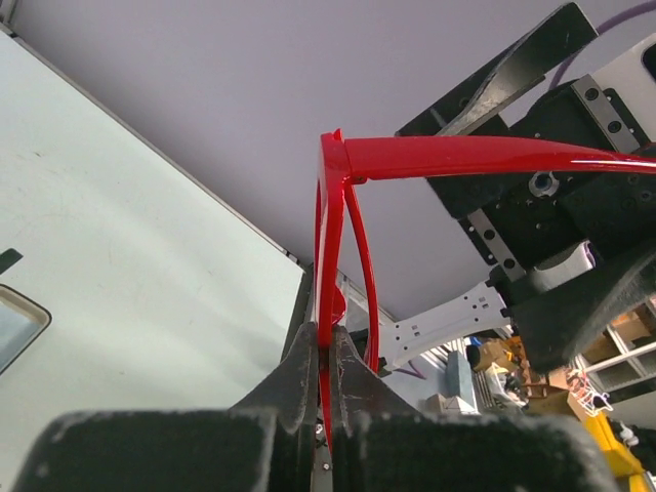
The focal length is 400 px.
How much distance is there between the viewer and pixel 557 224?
22.0cm

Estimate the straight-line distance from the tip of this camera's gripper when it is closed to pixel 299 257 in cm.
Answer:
75.5

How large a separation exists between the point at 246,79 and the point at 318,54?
12.9cm

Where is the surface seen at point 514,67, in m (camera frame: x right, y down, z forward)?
(0.086, -0.086, 0.187)

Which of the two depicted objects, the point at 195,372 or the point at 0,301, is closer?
the point at 0,301

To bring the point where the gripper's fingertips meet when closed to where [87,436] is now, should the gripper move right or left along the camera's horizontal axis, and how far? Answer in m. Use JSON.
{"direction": "left", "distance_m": 0.018}

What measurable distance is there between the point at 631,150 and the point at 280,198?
25.98 inches

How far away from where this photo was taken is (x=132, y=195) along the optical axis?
0.595 meters

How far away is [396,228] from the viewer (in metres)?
0.834

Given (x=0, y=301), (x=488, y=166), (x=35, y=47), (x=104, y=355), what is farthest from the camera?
(x=35, y=47)

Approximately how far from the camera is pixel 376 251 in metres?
0.878

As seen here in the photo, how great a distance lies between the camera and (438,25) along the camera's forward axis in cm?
59.7

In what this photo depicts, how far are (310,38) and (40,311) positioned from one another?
1.722 ft

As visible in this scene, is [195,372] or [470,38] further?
[470,38]

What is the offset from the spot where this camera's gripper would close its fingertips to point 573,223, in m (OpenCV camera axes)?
(0.133, -0.031, 0.066)

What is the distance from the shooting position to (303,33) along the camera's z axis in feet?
2.040

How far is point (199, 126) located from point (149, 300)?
35.6cm

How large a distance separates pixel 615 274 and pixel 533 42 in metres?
0.114

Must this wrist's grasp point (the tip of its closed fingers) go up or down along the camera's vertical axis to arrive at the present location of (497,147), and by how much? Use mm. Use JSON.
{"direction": "up", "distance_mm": 44}

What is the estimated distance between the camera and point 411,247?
0.860m

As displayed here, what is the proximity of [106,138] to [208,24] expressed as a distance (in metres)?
0.240

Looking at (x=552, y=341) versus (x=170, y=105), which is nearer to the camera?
(x=552, y=341)

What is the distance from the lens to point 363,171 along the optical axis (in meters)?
0.098

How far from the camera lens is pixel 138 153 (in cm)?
64.6

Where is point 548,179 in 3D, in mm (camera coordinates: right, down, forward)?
(120, -38, 219)

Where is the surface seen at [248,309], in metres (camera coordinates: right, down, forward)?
(-0.135, 0.098, 0.655)

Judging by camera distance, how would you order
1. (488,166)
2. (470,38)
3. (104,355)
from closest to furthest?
1. (488,166)
2. (104,355)
3. (470,38)
